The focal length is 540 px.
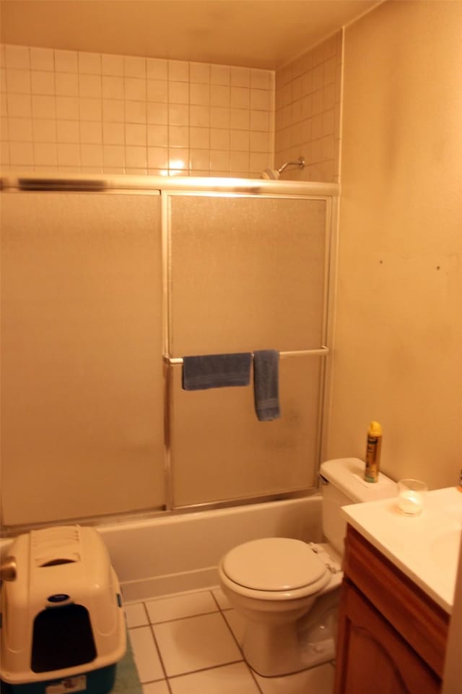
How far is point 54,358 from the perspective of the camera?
2084mm

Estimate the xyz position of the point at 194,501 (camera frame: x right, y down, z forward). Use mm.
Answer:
(-160, 677, 2361)

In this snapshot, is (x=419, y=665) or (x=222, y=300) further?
(x=222, y=300)

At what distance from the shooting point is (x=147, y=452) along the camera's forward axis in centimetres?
227

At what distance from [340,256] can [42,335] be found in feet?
4.19

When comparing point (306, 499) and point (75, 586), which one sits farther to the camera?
point (306, 499)

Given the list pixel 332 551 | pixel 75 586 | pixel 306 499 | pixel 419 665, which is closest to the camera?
pixel 419 665

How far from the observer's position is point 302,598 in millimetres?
1763

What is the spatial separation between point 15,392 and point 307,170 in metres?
1.64

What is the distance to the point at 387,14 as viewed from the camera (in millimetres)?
1927

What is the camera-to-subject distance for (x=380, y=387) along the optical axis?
6.86 ft

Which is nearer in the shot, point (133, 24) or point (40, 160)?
point (133, 24)

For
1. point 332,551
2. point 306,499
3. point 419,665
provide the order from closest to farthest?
1. point 419,665
2. point 332,551
3. point 306,499

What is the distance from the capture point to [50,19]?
2.17 meters

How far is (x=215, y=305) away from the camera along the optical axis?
2227 millimetres

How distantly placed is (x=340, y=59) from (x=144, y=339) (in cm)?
141

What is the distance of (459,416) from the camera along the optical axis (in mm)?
1680

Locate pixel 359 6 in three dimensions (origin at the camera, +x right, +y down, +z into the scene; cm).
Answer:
(47, -126, 199)

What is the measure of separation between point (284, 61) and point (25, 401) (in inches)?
79.1

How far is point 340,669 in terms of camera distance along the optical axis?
1503 mm

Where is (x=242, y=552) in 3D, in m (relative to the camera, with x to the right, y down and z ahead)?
(0.04, 0.74, 1.94)

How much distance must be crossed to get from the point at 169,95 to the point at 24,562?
221 centimetres

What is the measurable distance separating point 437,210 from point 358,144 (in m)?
0.57
